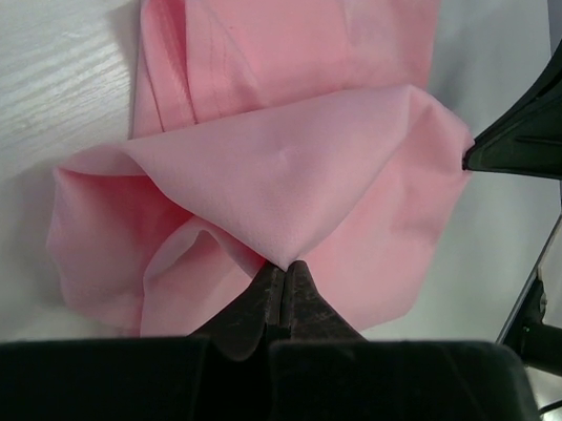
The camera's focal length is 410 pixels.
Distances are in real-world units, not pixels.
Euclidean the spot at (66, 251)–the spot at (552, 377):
0.78 meters.
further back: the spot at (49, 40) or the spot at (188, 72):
The spot at (188, 72).
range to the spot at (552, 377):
0.66 meters.
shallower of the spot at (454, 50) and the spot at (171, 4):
The spot at (171, 4).
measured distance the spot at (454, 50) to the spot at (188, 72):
0.27 meters.
